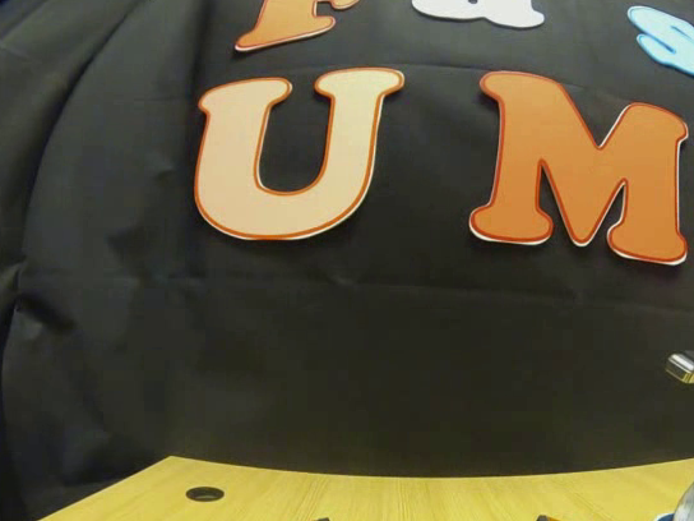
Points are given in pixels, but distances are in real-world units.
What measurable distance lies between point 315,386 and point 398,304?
182mm

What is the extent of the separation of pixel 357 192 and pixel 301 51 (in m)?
0.324

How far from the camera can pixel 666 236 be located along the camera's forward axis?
1.673 ft

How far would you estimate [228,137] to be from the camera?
0.603 meters

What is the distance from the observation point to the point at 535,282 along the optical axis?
1.767 ft

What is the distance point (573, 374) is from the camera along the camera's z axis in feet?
1.704

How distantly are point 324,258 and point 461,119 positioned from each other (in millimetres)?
305

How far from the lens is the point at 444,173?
0.558m

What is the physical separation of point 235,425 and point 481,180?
1.834ft

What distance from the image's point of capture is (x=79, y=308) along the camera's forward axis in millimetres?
556

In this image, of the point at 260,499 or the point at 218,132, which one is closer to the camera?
the point at 260,499

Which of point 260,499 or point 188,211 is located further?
point 188,211

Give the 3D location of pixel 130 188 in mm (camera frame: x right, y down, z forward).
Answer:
(-360, -154, 607)

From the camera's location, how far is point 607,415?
505mm

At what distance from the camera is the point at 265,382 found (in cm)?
57.9

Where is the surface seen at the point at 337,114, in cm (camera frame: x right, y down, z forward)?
(-2.4, -25.1, 58.3)

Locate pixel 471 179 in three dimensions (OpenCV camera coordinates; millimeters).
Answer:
(168, -136, 553)

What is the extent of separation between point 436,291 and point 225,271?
0.309 m

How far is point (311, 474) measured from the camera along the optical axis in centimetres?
55.8

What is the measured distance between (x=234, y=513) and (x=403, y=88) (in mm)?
708
